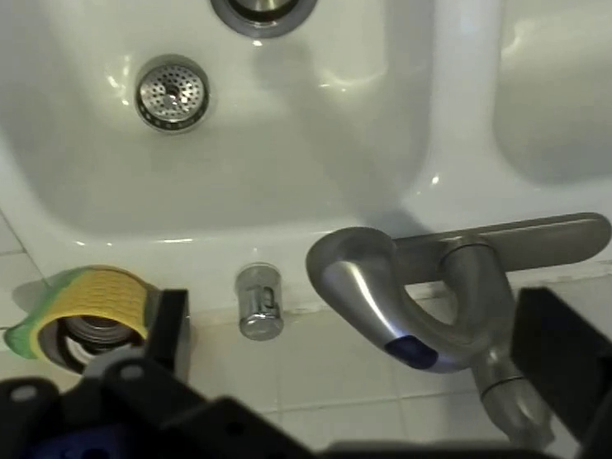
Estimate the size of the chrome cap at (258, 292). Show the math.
True size: about 7.5 cm
Opposite edges: (256, 262), (262, 341)
Apparent size = sqrt((262 - 256)^2 + (341 - 262)^2) = 79 px
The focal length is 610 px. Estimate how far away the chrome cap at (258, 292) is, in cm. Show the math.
Distance = focal length * true size / apparent size = 610 * 7.5 / 79 = 57.9 cm
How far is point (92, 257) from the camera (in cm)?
58.1
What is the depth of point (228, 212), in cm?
58.5
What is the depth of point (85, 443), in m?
0.112
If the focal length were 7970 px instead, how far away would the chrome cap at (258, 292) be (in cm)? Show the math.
Distance = focal length * true size / apparent size = 7970 * 7.5 / 79 = 756.6 cm
